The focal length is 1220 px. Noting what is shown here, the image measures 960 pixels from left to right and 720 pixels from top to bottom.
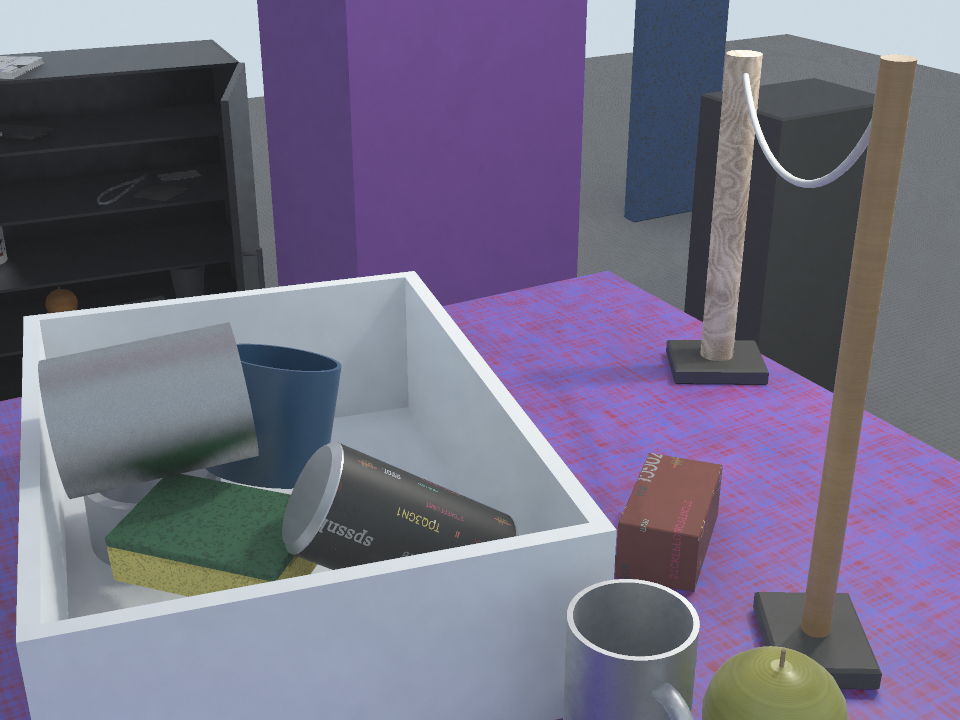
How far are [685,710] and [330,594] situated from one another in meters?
0.179

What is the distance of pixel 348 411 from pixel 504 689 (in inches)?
15.35

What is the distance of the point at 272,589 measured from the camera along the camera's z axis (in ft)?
1.952

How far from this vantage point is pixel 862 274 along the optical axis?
24.81 inches

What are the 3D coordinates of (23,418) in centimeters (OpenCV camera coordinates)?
(-28.4, 3.6, 75.6)

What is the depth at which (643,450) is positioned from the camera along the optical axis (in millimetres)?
963

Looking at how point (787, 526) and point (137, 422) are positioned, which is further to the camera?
point (787, 526)

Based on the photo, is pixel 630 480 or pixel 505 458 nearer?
pixel 505 458

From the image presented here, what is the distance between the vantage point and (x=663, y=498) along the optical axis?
816mm

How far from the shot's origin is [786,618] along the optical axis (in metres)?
0.744

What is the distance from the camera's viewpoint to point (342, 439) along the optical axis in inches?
38.30

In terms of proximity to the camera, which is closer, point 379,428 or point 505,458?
point 505,458

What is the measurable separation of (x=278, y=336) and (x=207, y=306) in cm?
6.2

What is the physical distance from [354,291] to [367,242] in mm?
946

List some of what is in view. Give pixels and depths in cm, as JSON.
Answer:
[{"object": "sponge", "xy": [203, 538], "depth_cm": 68.8}, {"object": "mug", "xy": [147, 409], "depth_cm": 69.3}]

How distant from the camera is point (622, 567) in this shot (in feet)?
2.635

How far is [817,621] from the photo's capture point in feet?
2.372

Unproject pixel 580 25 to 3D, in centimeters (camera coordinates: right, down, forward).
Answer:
(16.1, -53.5, 194.5)
